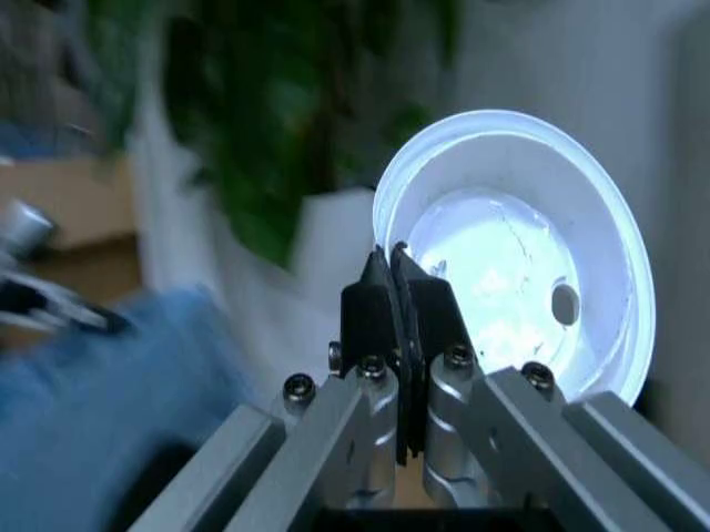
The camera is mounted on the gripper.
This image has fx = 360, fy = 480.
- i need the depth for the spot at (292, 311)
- 24.8 in
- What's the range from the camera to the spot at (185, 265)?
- 35.3 in
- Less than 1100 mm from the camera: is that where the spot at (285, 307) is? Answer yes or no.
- yes
